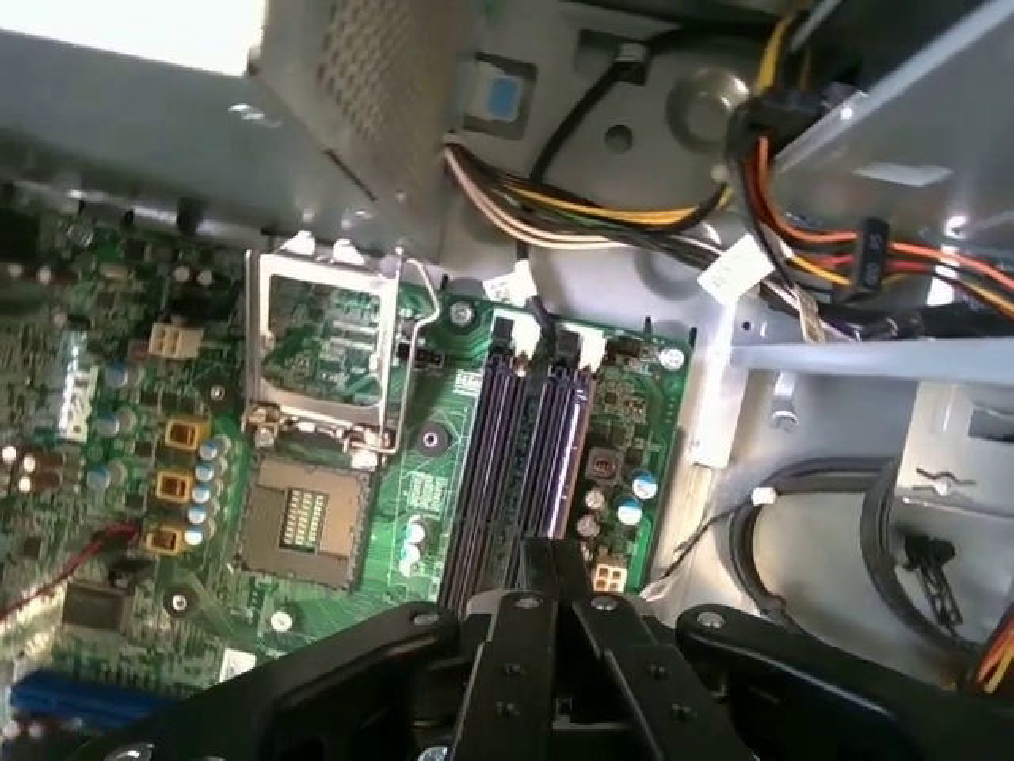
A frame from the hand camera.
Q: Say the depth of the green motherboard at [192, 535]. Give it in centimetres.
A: 20.7cm.
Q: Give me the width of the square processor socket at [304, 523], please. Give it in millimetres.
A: 40mm.
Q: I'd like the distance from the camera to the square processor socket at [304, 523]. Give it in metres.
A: 0.214m.
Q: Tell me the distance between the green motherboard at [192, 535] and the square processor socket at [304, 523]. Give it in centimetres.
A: 3.6cm.
